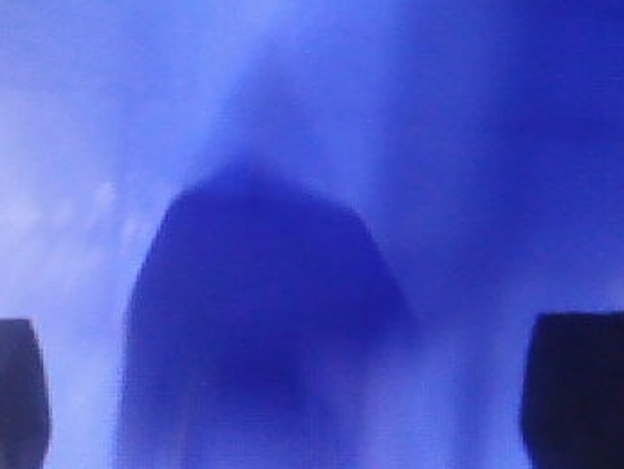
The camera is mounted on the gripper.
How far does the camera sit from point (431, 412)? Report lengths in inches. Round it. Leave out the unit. 9
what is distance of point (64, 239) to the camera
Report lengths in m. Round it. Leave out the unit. 0.20
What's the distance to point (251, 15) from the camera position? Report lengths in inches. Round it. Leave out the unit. 8
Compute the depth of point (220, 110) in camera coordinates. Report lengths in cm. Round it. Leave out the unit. 20
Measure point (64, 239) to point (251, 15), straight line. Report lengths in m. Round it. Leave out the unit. 0.07
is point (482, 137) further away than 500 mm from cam no
